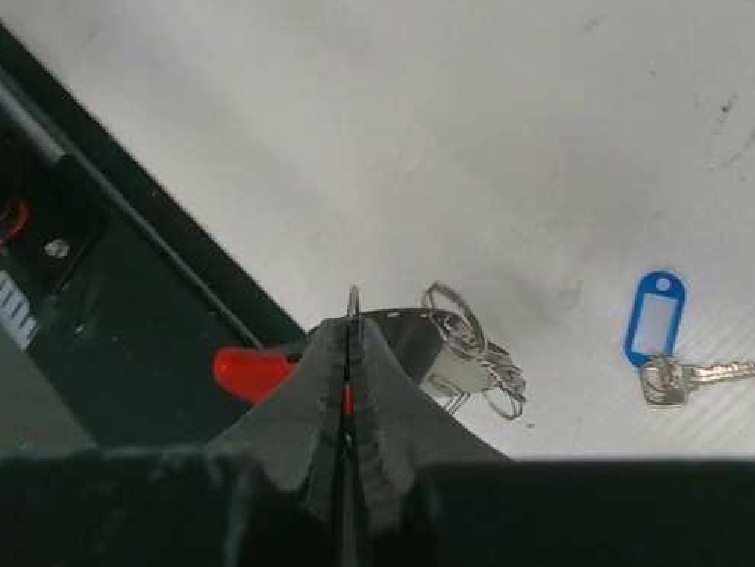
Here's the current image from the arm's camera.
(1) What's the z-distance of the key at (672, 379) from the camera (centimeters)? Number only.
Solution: 31.4
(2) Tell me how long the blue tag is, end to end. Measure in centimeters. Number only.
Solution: 4.5
